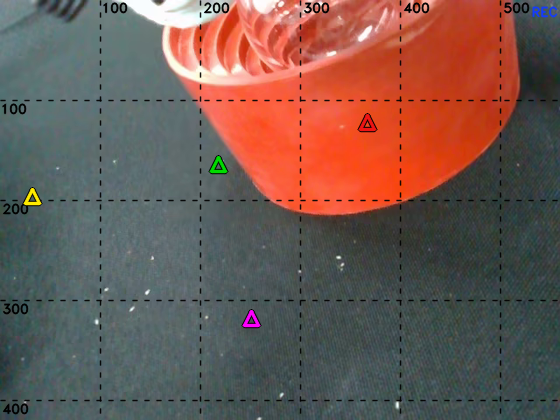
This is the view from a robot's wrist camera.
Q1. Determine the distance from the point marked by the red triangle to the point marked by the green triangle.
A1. Roughly 77 mm

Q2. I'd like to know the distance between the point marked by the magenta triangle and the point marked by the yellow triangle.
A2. Roughly 132 mm

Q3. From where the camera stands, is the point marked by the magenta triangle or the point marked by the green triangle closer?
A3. The point marked by the magenta triangle

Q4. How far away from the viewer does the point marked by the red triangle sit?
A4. Roughly 127 mm

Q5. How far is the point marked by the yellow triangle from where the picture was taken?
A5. Roughly 226 mm

